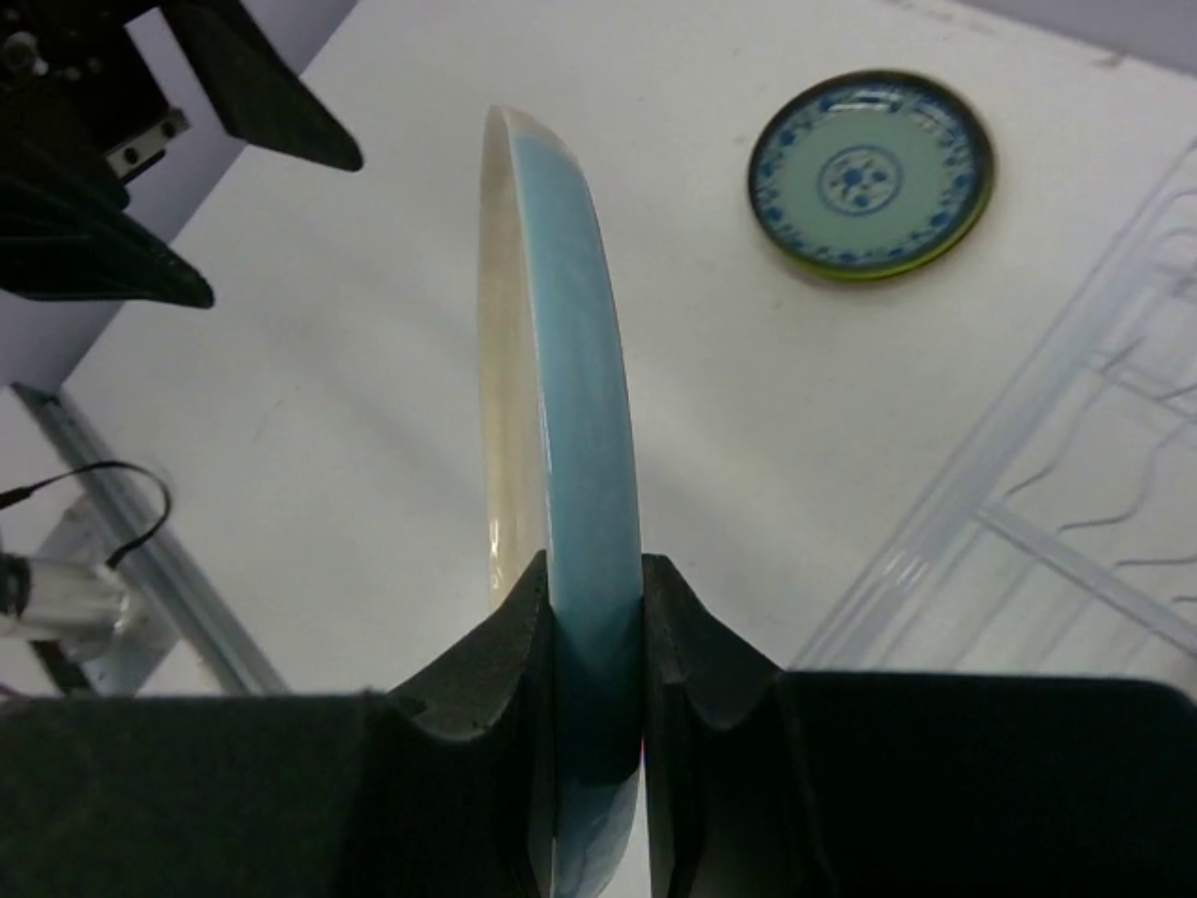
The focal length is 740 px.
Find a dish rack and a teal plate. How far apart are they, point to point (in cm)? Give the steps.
Dish rack: pixel (1044, 556), depth ≈ 40.5 cm
Teal plate: pixel (870, 173), depth ≈ 48.5 cm
Difference in the image plane ≈ 25.3 cm
Depth difference = 48.5 − 40.5 = 8.0 cm
Total distance = √(difference in the image plane² + depth difference²) = √(25.3² + 8.0²) = 26.5 cm
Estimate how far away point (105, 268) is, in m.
0.25
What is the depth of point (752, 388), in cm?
49.0
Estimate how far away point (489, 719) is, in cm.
6.8
